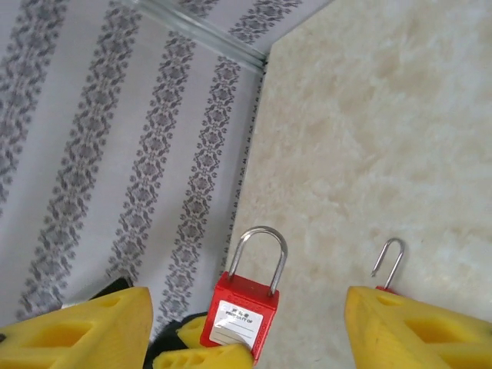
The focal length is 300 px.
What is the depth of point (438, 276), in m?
0.31
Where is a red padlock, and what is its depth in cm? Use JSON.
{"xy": [390, 241], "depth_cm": 36.4}
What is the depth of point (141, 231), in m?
0.67
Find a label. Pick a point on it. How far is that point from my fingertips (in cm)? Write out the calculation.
Where the fingertips would meet: pixel (248, 302), depth: about 9.3 cm
Label: pixel (236, 324), depth: about 18.0 cm
Ahead = object depth - fingertip depth = 18.0 - 9.3 = 8.7 cm
Right of the fingertips: about -0.6 cm
Down from the fingertips: about 4.6 cm
Total distance = sqrt(ahead^2 + right^2 + down^2) = sqrt(8.7^2 + (-0.6)^2 + 4.6^2) = 9.9 cm
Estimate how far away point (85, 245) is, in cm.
61.7
